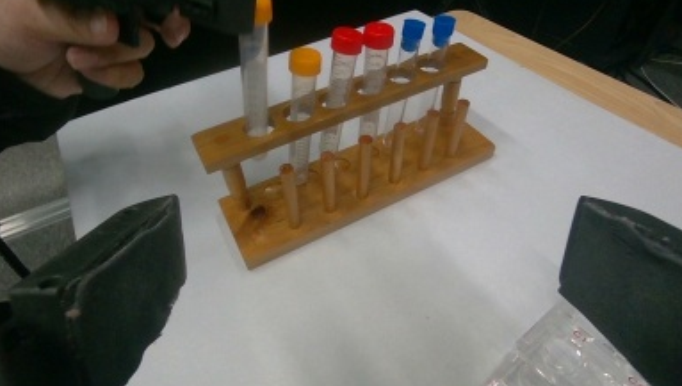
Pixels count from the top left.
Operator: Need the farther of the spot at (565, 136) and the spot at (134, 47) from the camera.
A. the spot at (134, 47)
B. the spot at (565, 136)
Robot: B
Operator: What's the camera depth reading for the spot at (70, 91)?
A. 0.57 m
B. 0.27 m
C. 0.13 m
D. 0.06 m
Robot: B
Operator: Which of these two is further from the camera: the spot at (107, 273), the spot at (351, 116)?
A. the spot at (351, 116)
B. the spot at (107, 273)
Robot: A
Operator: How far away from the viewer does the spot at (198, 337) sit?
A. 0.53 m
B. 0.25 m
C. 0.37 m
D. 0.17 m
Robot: B
